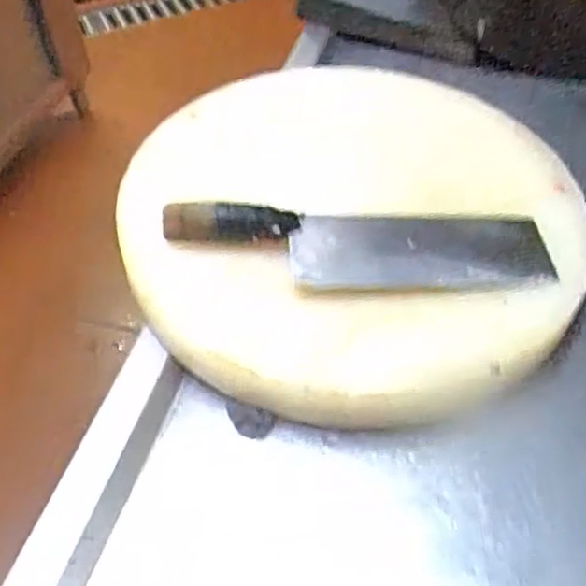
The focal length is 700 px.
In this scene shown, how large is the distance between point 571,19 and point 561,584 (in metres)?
0.581

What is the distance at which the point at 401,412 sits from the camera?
0.492 metres

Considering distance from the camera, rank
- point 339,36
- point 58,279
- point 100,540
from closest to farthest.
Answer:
point 100,540
point 339,36
point 58,279

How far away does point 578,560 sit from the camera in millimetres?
436

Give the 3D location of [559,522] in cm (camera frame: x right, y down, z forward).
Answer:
(17.3, 14.9, 45.3)

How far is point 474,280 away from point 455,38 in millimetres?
397

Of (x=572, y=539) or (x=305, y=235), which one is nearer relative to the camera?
(x=572, y=539)

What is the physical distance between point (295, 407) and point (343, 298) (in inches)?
3.62

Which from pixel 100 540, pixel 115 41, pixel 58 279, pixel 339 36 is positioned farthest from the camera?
pixel 115 41

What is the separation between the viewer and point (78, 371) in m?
1.513

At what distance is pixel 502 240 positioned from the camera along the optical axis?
549 millimetres

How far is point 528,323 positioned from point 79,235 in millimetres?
1297

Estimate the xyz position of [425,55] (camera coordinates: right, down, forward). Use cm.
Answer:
(15.6, -27.9, 82.7)

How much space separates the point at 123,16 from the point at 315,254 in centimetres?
218.7

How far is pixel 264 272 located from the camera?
540mm

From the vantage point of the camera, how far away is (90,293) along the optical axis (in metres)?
1.530

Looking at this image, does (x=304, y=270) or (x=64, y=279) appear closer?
(x=304, y=270)

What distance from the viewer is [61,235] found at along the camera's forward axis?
163.6 cm

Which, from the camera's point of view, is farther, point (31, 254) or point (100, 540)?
point (31, 254)

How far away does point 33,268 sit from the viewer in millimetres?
1567

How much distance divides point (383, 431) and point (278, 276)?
5.51 inches

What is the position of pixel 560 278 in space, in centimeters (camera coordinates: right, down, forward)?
(20.3, -1.1, 53.1)

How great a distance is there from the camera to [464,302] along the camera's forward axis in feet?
1.707
